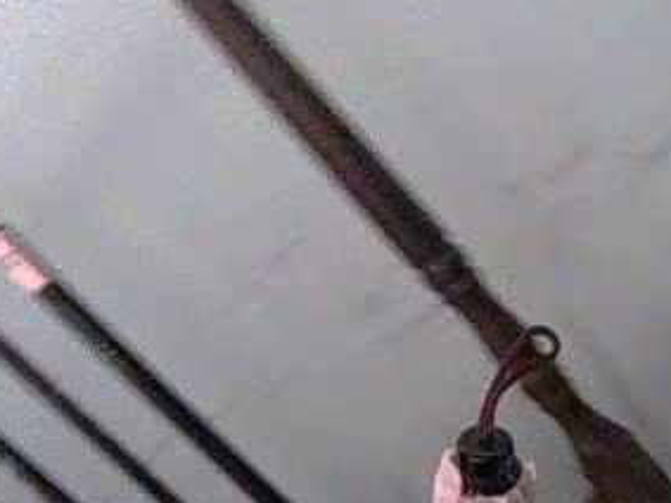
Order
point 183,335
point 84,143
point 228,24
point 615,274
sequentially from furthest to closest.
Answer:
point 183,335
point 84,143
point 615,274
point 228,24

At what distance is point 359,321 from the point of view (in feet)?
1.374

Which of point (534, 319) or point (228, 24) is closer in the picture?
point (228, 24)

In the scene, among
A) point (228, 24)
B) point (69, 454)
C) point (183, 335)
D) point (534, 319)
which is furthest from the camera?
point (69, 454)

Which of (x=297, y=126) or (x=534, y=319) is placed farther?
(x=534, y=319)

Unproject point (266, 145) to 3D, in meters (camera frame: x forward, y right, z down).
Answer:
(0.388, -0.027, -0.041)

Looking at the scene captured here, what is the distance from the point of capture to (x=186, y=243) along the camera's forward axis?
435mm

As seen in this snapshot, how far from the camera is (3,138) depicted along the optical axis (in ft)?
1.461

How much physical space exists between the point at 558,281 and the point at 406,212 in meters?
0.148

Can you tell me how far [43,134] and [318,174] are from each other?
13.2 centimetres

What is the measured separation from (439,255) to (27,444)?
0.423 metres

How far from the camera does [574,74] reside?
318 mm

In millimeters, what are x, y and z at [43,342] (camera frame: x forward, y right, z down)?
(517, -155, 50)

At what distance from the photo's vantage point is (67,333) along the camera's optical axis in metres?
0.506

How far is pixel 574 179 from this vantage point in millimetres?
338

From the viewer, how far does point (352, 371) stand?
0.438 metres

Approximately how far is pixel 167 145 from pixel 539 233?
16.1cm

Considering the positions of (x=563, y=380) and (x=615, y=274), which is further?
(x=615, y=274)

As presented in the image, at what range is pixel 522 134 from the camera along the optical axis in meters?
0.338

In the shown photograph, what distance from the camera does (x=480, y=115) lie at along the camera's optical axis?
34.1cm

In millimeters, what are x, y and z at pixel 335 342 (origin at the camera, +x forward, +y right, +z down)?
(432, 1, 43)

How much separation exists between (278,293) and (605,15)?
0.194m
